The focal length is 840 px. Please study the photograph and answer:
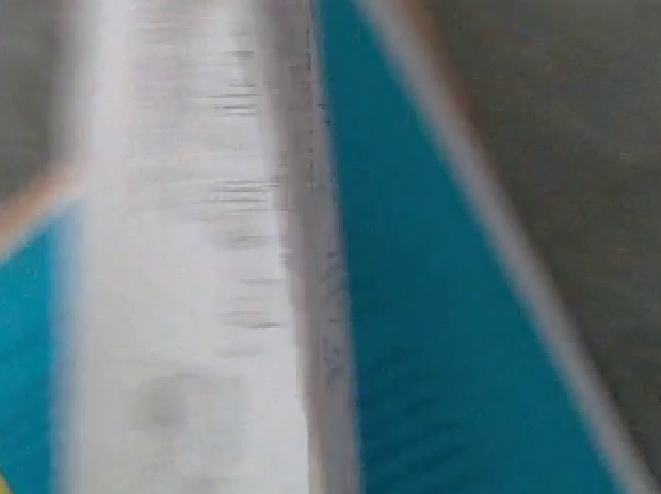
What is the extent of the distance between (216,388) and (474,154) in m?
0.09

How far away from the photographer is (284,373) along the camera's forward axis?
20.9 cm

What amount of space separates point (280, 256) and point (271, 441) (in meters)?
0.05

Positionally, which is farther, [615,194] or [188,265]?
[188,265]

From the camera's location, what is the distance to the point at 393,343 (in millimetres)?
191

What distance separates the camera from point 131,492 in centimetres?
23.9

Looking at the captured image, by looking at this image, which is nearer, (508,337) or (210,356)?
(508,337)

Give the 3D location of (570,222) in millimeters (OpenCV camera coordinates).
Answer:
(50, -5, 175)

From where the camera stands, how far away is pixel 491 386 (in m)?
0.18

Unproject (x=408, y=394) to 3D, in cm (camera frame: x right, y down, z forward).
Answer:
(1.8, 3.4, 18.9)

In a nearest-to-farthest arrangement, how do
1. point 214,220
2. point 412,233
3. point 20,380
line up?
point 412,233 → point 214,220 → point 20,380

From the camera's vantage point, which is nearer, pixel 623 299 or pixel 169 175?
pixel 623 299

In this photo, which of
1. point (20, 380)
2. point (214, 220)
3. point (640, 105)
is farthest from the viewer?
point (20, 380)

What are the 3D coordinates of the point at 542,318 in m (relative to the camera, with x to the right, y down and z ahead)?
(0.045, 0.015, 0.177)

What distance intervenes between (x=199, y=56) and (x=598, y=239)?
11.4cm

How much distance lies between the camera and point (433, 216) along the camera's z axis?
188 mm

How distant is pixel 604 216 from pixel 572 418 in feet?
0.14

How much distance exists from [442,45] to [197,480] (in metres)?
0.13

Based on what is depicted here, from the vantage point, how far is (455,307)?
7.29 inches

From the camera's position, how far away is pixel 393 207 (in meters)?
0.19

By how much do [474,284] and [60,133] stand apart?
139mm

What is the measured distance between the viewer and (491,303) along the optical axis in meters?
0.18

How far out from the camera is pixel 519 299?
0.587 feet
